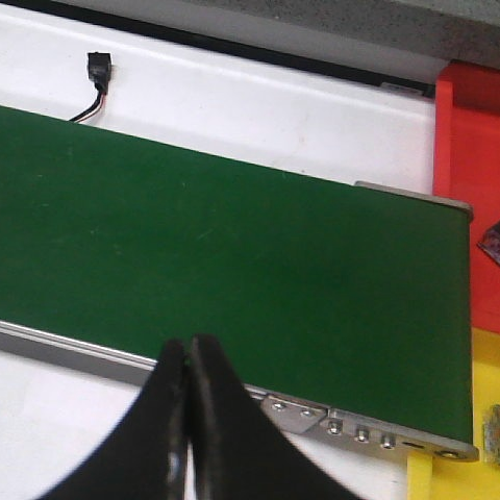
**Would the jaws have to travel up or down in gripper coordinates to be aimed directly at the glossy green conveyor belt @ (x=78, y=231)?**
Down

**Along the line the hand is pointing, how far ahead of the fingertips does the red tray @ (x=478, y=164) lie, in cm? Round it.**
34 centimeters

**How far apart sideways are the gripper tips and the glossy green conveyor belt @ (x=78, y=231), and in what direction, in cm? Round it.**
7 centimeters to the left

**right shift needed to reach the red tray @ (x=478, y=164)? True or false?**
True

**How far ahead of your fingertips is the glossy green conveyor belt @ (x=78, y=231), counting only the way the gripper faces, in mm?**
203 millimeters

